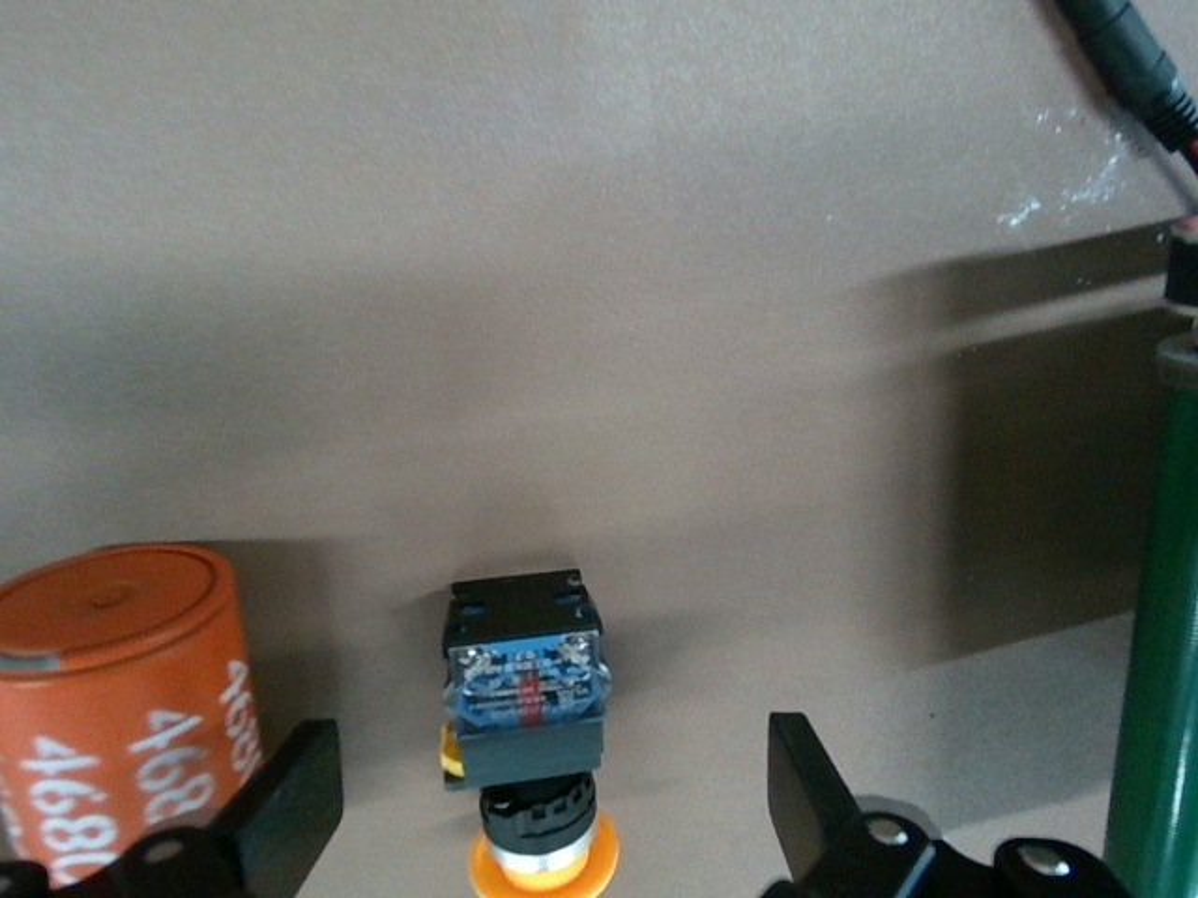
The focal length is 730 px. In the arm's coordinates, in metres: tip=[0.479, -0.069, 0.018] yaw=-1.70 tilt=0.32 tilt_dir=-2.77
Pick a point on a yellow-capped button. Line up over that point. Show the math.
Yellow-capped button: at (528, 719)
Going straight down, the gripper lands at: (558, 725)
Gap right in the picture: about -0.006 m
Gap up in the picture: about 0.003 m
Picture right, in the arm's axes = (cos(yaw), sin(yaw)) = (cos(-1.70), sin(-1.70)) = (-0.129, -0.992)
Picture up, in the arm's axes = (-sin(yaw), cos(yaw)) = (0.992, -0.129)
Move = gap right * picture right + gap up * picture up = -0.006 * (-0.129, -0.992) + 0.003 * (0.992, -0.129) = (0.004, 0.006) m
New position = tip + move = (0.479, -0.069) + (0.004, 0.006) = (0.483, -0.063) m
Length of the move = sqrt(0.004^2 + 0.006^2) = 0.007 m
Lined up to begin with (within 0.02 m)? 0.007 < 0.02, so yes
